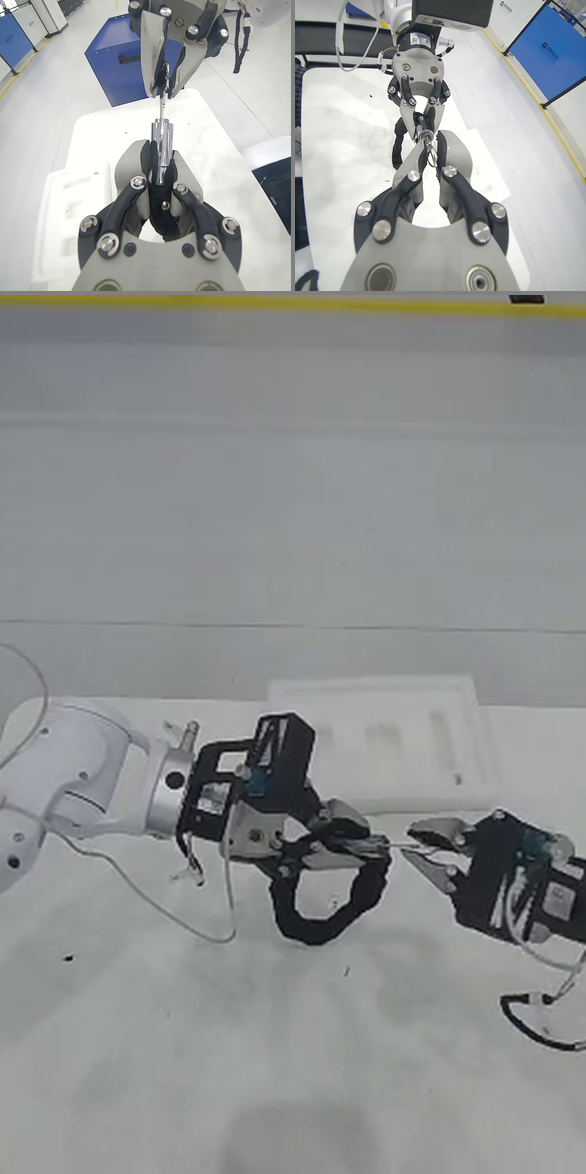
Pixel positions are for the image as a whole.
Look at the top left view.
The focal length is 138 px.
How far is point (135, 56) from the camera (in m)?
0.55
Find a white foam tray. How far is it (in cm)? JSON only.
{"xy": [70, 183], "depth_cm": 42.4}
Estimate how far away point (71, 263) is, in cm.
29.6
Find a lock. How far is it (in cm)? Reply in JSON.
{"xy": [161, 134], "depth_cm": 11.2}
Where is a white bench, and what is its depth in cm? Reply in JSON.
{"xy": [213, 148], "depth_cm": 45.2}
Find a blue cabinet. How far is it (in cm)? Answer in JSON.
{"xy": [113, 74], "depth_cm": 61.3}
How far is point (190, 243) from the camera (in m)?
0.06
